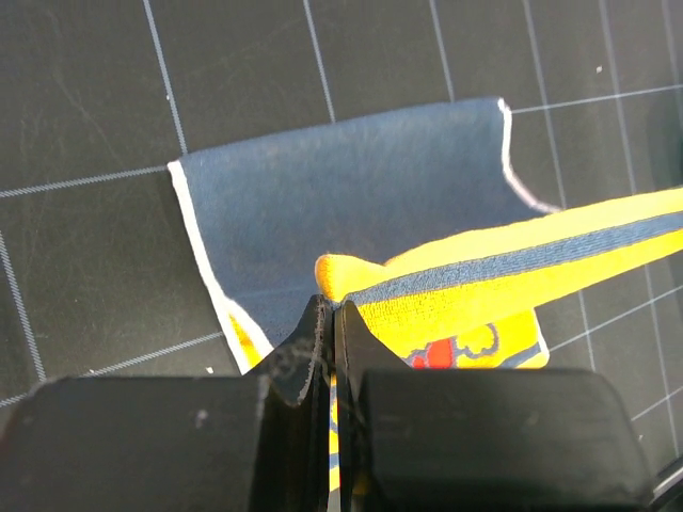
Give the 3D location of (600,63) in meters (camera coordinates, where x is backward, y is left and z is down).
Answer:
(-0.411, -0.256, -0.194)

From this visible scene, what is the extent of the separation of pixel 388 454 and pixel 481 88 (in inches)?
14.77

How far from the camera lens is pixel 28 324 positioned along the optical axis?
0.225 metres

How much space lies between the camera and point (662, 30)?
45.1cm

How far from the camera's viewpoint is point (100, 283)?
0.784 feet

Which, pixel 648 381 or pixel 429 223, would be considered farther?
pixel 648 381

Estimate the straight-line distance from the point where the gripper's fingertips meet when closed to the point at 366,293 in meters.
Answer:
0.014

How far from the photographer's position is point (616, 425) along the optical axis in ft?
0.104

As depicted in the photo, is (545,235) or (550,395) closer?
(550,395)

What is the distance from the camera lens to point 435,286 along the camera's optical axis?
0.167 m

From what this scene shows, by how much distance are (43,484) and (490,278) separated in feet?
0.557

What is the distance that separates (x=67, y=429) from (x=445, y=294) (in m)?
0.152

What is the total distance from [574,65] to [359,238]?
0.286m

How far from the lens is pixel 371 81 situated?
0.310m

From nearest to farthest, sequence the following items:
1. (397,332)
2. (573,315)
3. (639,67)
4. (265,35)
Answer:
(397,332)
(265,35)
(573,315)
(639,67)

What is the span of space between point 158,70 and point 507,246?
0.225 metres

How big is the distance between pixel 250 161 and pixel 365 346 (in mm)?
205

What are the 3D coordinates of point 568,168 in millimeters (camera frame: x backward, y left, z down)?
(-392, -213, -85)

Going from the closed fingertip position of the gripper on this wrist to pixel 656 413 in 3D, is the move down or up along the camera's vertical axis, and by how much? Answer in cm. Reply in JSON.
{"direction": "down", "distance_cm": 14.8}

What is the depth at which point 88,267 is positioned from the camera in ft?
0.776

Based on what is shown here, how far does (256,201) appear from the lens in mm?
275

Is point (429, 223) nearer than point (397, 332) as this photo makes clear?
No

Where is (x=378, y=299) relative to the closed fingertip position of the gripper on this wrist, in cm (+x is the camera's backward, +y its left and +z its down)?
(-0.8, -1.7, -0.3)

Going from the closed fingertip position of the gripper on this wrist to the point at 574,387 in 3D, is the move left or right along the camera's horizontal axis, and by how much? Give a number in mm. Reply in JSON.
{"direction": "right", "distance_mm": 22}

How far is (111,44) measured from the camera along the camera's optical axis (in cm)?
24.2

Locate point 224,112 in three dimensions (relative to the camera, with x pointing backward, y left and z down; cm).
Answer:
(-26.8, 7.6, -9.4)

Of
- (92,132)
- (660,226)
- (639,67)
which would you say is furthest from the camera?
(639,67)
